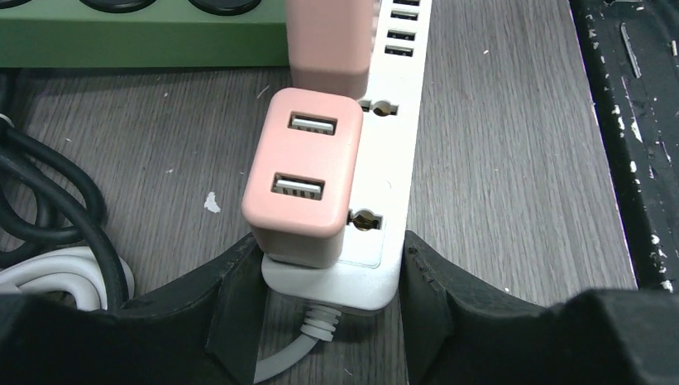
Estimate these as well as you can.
- Estimate the extra distance from the camera to the spot at pixel (578,59) compared with the spot at pixel (600,205).
- Approx. 3.2 cm.
- Estimate the extra distance from the camera to the spot at pixel (563,207) compared with the spot at pixel (363,202).
- Approx. 4.1 cm.
- Estimate the extra distance from the camera to the spot at pixel (652,14) compared with the spot at pixel (280,320).
- Approx. 6.6 cm.
